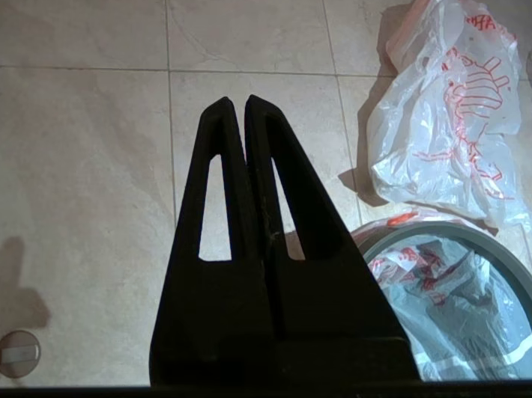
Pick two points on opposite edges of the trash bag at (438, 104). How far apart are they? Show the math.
True size: about 25.4 cm
Edges: (375, 108), (518, 100)
Size in the image = sqrt((518 - 375)^2 + (108 - 100)^2) = 143 px
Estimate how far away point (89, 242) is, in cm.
73.5
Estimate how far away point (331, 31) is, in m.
0.95
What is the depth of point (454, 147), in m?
0.76
